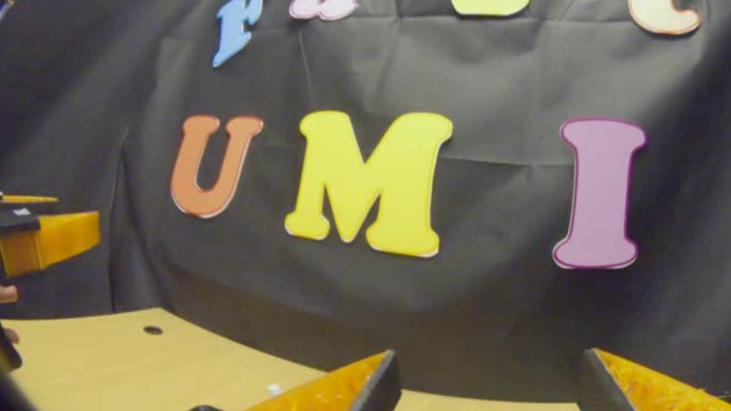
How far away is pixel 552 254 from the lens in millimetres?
592

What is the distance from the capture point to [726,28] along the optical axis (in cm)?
43.3

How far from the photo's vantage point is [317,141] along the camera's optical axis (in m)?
0.853

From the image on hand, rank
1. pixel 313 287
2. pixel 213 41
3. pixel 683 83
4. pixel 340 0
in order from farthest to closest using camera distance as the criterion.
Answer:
pixel 213 41, pixel 340 0, pixel 313 287, pixel 683 83

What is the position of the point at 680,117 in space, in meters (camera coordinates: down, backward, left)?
(-0.192, -0.494, -0.574)

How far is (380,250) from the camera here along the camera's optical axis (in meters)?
0.751

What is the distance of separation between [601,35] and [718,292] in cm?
67.5

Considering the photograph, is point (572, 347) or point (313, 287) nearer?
point (572, 347)

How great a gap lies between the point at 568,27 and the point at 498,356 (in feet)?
2.736

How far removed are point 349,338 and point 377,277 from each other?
172 millimetres

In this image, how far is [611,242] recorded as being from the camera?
534 mm

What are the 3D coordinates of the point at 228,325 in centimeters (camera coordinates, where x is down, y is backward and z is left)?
(34.7, -90.3, 38.8)

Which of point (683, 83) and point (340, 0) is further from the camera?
point (340, 0)

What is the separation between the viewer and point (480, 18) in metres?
0.760

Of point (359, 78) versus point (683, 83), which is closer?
point (683, 83)

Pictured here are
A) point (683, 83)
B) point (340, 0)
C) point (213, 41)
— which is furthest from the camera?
point (213, 41)

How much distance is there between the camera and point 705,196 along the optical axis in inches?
18.51

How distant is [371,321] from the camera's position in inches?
29.22

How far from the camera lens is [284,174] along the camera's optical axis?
881 mm

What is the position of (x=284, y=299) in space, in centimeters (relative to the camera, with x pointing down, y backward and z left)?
(23.8, -82.3, 19.7)

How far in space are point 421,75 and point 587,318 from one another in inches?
26.57

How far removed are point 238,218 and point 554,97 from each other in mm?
801

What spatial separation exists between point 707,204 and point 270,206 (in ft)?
3.073
